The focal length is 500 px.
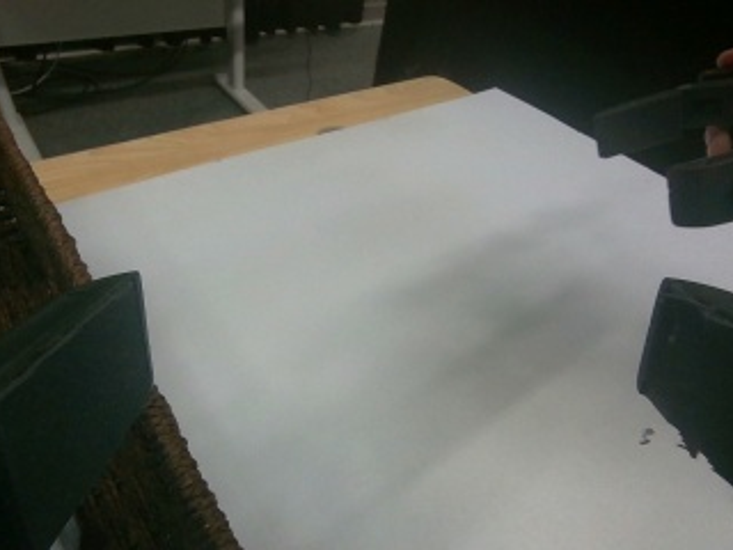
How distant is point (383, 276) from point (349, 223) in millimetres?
62

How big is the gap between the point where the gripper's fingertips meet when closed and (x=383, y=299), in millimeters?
231

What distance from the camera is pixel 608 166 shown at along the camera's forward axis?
54.5cm

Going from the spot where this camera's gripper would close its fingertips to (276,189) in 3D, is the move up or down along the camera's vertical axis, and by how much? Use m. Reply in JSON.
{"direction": "up", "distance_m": 0.080}

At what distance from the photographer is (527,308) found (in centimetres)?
36.2

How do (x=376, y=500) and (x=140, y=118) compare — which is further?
(x=140, y=118)

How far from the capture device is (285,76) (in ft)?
6.822

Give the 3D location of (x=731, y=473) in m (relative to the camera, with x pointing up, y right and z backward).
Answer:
(-0.028, 0.052, -0.072)

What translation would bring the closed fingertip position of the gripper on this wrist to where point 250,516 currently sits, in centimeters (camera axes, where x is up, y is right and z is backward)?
(-10.4, -5.9, -11.3)

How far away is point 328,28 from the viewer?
8.347 feet

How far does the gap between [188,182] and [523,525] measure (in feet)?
1.115

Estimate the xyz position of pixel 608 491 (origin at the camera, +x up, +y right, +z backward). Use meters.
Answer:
(-0.116, 0.129, -0.268)

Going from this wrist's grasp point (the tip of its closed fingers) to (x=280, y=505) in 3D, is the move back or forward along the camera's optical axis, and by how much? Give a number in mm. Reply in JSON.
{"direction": "forward", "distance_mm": 120}

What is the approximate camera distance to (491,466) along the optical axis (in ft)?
0.877

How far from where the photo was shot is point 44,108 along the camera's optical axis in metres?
1.605

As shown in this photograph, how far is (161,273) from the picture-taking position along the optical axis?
0.326 meters

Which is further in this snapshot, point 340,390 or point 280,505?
point 340,390

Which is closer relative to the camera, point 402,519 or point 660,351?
point 660,351

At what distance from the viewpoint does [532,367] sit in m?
0.322

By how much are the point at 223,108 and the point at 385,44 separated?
0.641 meters

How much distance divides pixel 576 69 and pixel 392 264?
0.927 m

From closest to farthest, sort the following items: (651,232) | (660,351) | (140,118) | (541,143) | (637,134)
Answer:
(660,351) < (637,134) < (651,232) < (541,143) < (140,118)

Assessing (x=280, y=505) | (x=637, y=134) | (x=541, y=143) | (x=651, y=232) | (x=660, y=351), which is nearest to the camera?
(x=660, y=351)

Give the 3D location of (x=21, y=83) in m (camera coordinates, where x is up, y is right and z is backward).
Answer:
(0.656, -1.182, -1.652)

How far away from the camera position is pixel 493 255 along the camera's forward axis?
401 mm

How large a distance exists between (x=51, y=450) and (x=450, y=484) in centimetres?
22.9

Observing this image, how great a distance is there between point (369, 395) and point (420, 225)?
174 mm
